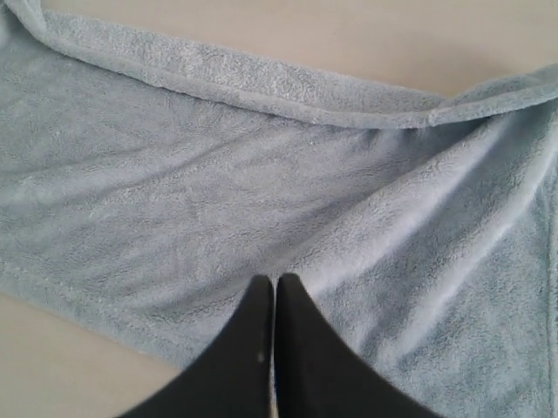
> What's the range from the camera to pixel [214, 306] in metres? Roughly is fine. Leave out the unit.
0.34
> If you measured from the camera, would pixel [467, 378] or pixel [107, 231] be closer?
pixel [467, 378]
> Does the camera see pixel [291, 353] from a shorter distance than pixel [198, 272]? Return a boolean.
True
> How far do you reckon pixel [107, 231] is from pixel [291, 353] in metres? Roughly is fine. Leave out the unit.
0.34
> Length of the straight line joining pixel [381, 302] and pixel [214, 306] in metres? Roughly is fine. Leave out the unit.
0.13
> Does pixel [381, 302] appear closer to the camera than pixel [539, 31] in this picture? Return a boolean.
True
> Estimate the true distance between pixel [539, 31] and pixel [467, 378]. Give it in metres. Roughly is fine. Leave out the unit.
0.32
